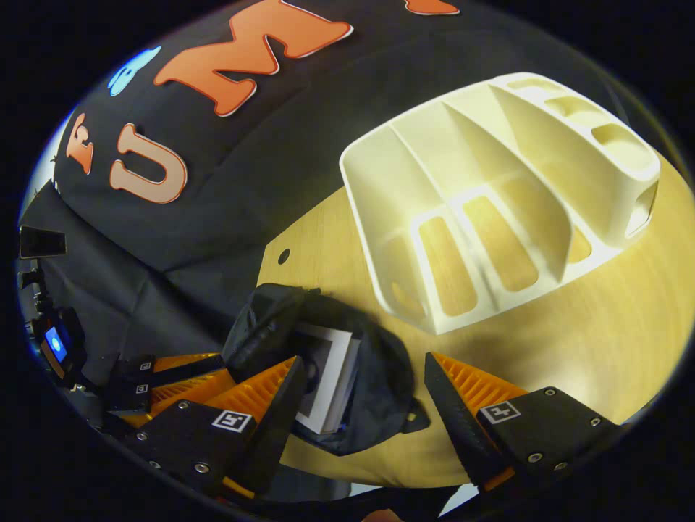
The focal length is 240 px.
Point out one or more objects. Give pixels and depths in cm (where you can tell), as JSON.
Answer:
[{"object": "books", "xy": [324, 380]}, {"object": "bookshelf", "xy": [498, 196], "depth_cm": 28.2}]

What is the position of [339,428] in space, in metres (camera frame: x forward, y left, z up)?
(0.227, 0.013, -0.246)

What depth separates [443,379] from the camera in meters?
0.10

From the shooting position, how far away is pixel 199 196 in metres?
0.55

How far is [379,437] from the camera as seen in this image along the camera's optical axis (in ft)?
0.64

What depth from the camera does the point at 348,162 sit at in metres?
0.27

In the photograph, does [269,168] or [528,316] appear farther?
[269,168]

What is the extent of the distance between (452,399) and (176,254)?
3.264 feet

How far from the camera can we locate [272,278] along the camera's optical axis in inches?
24.82

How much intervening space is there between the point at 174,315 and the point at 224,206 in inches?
20.57

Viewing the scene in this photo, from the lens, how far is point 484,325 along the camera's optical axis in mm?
219

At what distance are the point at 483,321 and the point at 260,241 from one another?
728 millimetres

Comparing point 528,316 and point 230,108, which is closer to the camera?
point 528,316

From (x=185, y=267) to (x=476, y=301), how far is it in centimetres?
102.5

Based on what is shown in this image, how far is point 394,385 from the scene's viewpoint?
22.5 centimetres

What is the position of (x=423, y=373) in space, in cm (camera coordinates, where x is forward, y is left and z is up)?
(23.8, -9.0, -15.2)

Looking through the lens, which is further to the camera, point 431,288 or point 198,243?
point 198,243

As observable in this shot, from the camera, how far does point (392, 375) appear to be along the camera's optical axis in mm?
235
